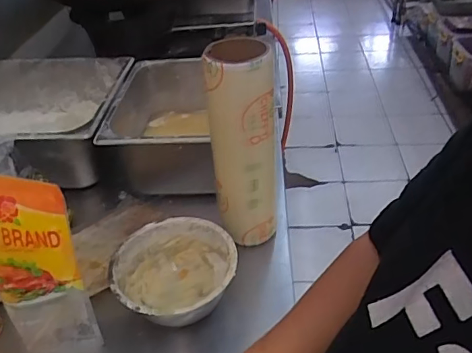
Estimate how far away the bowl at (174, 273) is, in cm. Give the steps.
Edge pixels: (109, 270), (236, 270)
Physical size ≈ 18.1 cm
Apparent size = 236 - 109 = 127 px
Focal length ≈ 480 px
Distance = focal length · physical size / apparent size = 480 · 18.1 / 127 = 68.4 cm
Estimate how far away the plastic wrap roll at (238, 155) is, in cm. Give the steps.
Edge pixels: (237, 37), (242, 245)
Physical size ≈ 30.6 cm
Apparent size = √((242 - 237)² + (245 - 37)²) = 208 px
Distance = focal length · physical size / apparent size = 480 · 30.6 / 208 = 70.6 cm
